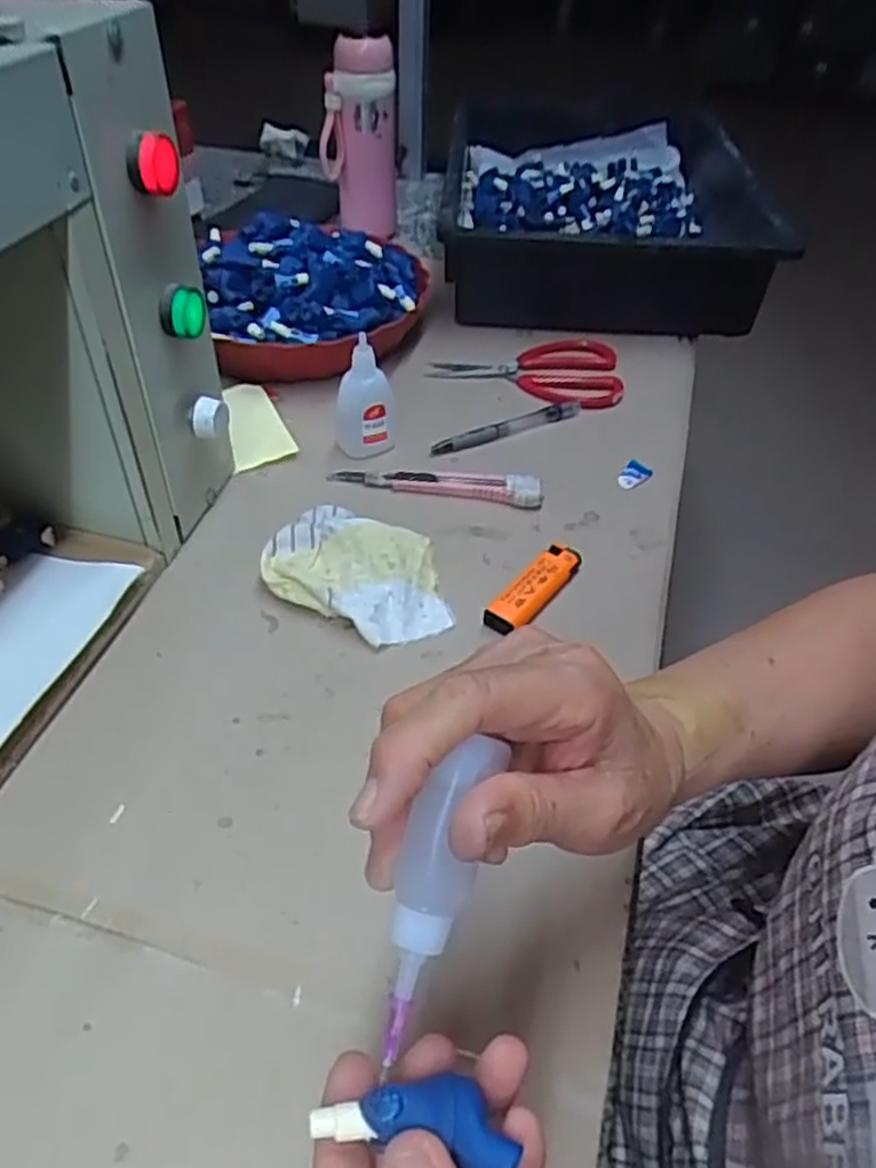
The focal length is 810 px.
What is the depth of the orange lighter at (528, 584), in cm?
50.3
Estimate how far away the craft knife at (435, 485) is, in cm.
57.4
